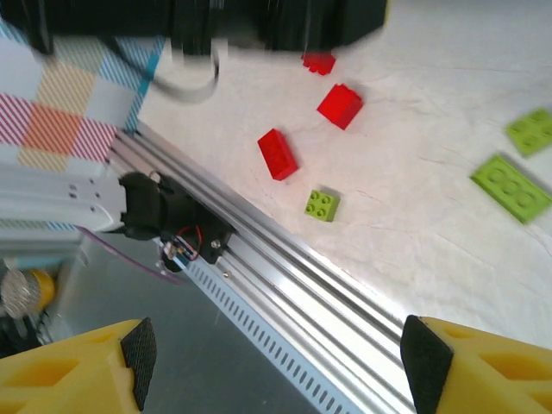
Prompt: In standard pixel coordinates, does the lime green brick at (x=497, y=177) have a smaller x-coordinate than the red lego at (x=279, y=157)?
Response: No

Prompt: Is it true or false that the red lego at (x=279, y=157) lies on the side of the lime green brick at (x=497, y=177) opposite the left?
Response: False

